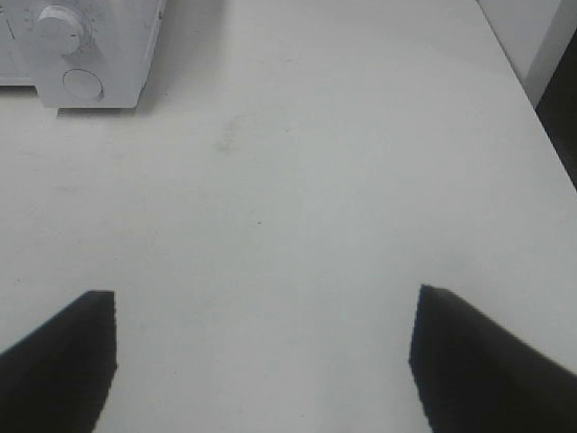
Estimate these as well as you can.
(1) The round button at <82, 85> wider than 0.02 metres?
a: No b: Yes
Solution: b
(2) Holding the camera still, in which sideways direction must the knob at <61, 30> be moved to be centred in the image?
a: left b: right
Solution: b
